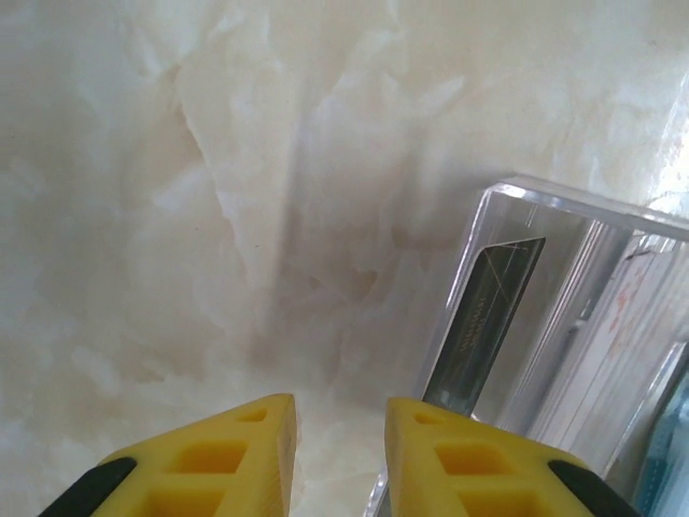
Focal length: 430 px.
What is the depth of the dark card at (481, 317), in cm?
15.6
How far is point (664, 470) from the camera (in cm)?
15.3
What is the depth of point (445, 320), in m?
0.157
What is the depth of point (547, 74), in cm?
12.9
